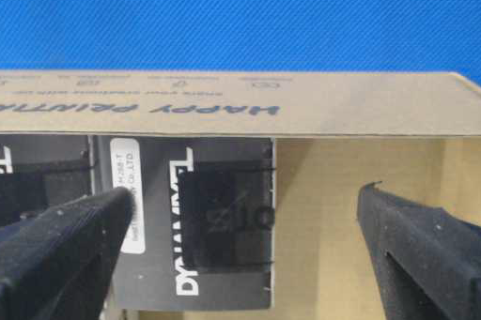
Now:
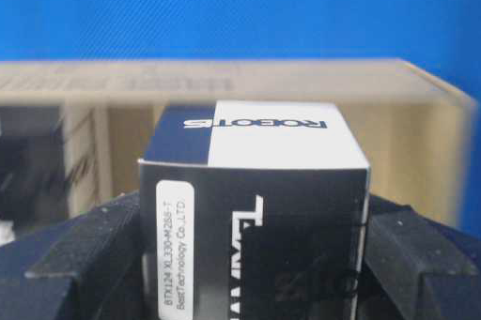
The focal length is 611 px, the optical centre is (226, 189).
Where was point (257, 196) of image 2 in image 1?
moved
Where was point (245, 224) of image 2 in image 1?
moved
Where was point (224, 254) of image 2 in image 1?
moved
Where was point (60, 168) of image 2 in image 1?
hidden
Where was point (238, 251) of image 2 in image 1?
moved
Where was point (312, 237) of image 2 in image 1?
moved
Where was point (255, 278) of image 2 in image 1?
moved
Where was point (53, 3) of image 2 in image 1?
[67, 6]
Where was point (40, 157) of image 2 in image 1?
hidden
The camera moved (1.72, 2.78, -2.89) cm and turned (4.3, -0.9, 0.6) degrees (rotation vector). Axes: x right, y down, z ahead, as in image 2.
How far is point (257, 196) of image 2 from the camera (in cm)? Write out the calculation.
Same point in image 1: it moved, so can't triangulate
Depth: about 12.1 cm
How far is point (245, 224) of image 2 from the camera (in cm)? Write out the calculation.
Same point in image 1: it moved, so can't triangulate
Depth: about 12.3 cm
